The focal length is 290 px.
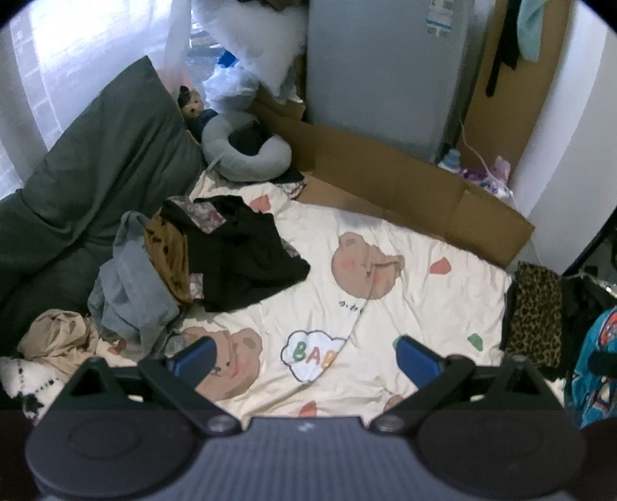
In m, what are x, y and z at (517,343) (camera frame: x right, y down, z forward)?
(0.539, 0.184, 0.556)

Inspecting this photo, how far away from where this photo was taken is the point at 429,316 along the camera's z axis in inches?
25.98

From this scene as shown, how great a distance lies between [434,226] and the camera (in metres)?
0.832

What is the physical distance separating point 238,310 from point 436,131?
0.740m

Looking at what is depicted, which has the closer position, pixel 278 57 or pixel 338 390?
pixel 338 390

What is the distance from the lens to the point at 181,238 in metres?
0.636

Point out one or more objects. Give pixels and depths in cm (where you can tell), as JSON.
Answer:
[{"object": "cream bear-print quilt", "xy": [424, 301], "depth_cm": 68.3}, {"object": "dark green pillow", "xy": [100, 185], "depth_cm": 54.4}, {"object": "black garment", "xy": [239, 258], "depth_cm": 68.5}, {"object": "grey appliance", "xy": [378, 69], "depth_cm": 61.9}, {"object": "grey ring cushion", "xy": [247, 154]}]

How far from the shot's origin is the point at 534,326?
550 millimetres

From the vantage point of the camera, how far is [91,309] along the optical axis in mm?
550

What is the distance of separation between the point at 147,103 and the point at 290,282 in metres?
0.632

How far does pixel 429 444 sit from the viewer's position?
48mm

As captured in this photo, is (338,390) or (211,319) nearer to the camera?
(338,390)

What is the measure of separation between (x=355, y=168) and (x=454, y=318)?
0.556m

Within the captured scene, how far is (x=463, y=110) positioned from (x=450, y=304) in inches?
26.75

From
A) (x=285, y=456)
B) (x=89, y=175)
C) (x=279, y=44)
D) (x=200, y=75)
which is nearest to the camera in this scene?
(x=285, y=456)

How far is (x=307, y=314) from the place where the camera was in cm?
65.9

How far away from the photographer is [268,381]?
0.554 m

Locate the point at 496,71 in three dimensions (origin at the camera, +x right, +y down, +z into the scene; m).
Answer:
(0.601, -0.630, 0.567)
